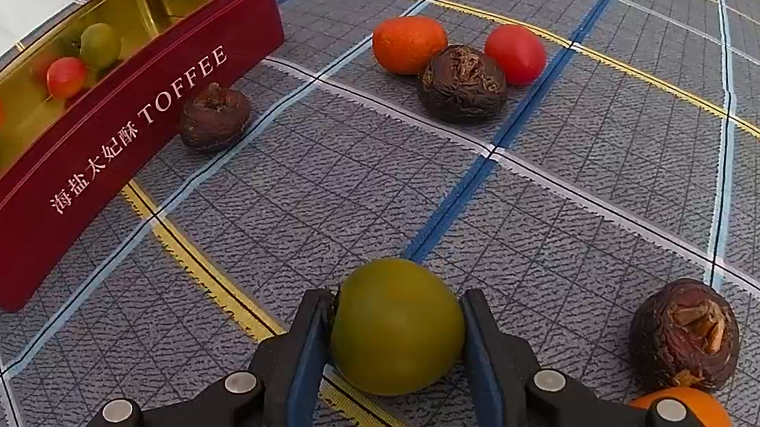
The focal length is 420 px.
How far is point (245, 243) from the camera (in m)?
0.152
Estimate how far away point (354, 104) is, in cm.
20.1
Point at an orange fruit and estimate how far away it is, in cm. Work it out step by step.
Position in the image: (403, 43)
Edges: (372, 45), (447, 45)
Span in the image = 447 − 372 = 75 px
Real span ≈ 3.6 cm
Distance = focal length × real span / span in the image = 420 × 3.6 / 75 = 20.2 cm
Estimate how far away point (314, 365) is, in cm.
9.0
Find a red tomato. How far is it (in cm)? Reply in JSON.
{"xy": [514, 46], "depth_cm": 18.4}
